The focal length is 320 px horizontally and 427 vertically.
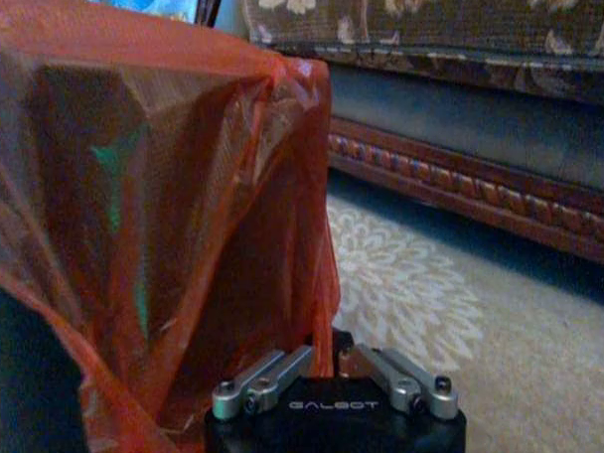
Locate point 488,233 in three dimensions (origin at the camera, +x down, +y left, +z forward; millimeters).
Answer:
(13, -414, 707)

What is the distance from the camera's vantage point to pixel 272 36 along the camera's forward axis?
671 millimetres

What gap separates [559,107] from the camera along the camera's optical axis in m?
0.492

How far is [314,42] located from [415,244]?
35.7cm

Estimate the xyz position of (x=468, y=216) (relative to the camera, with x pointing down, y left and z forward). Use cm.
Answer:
(-1.4, -30.6, 58.7)

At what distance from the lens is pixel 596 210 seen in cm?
48.8

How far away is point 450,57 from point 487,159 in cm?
17.0

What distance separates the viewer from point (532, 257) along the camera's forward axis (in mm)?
658

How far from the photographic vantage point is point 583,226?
0.495 m

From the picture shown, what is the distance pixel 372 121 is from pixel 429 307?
1.049ft

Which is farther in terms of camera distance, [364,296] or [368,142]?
[368,142]

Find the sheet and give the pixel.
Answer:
[154, 180]

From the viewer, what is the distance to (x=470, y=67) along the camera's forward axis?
0.483m

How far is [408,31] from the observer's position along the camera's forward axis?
20.33 inches

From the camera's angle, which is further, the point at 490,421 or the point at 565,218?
the point at 565,218

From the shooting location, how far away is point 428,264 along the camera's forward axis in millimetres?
591

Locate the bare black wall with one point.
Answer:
(25, 388)

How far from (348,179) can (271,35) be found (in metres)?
0.345

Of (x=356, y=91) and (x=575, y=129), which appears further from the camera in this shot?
(x=356, y=91)
